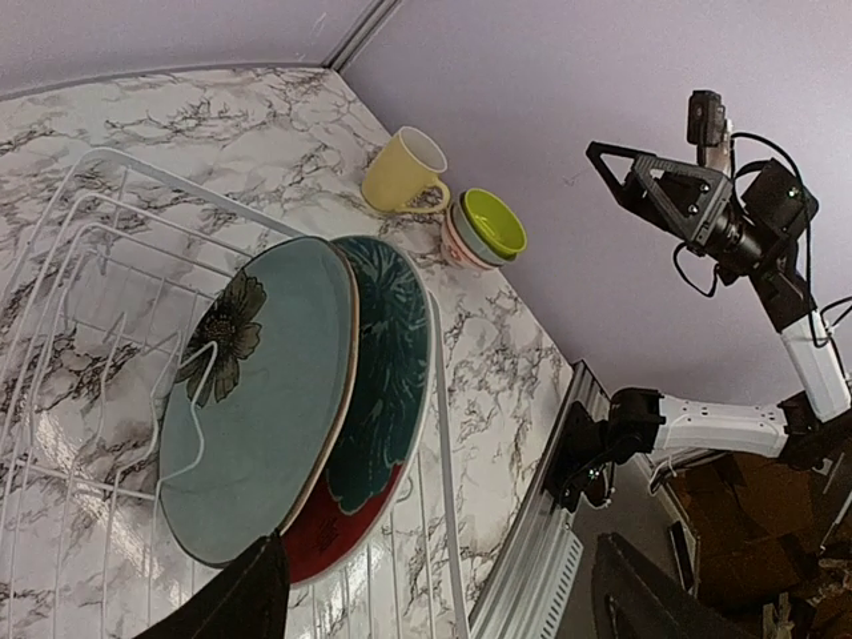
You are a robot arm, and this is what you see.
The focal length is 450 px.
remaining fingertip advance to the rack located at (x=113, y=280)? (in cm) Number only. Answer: 23.1
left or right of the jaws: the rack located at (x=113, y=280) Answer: left
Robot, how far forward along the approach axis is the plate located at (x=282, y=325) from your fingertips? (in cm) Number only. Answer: 15.6
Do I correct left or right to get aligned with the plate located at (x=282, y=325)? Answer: left
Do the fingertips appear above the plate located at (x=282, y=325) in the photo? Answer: no
